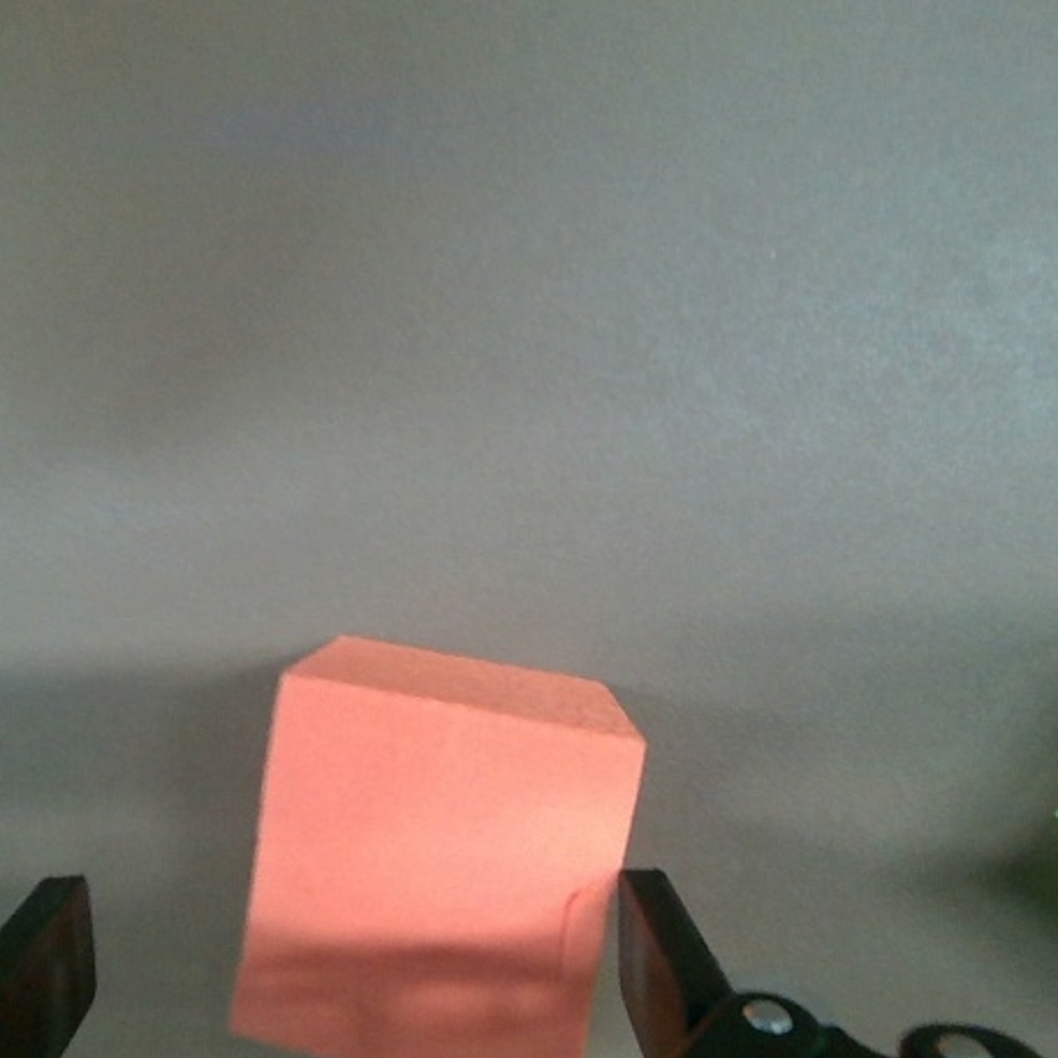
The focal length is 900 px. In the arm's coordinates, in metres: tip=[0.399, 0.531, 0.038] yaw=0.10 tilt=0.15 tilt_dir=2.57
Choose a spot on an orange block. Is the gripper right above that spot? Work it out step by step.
Orange block: pixel (450, 797)
Spot straight below the gripper: (358, 885)
Error right in the image ≈ 0.018 m
Error up in the image ≈ 0.021 m
Image right, in the arm's axes = (cos(yaw), sin(yaw)) = (cos(0.10), sin(0.10)) = (0.995, 0.100)
Image up, in the arm's axes = (-sin(yaw), cos(yaw)) = (-0.100, 0.995)
Move = error right · image right + error up · image up = 0.018 · (0.995, 0.100) + 0.021 · (-0.100, 0.995) = (0.016, 0.023) m
New position = tip + move = (0.399, 0.531) + (0.016, 0.023) = (0.415, 0.554) m
Distance to move = √(0.016² + 0.023²) = 0.028 m
Lined up (within 0.02 m)? 0.028 ≥ 0.02, so no
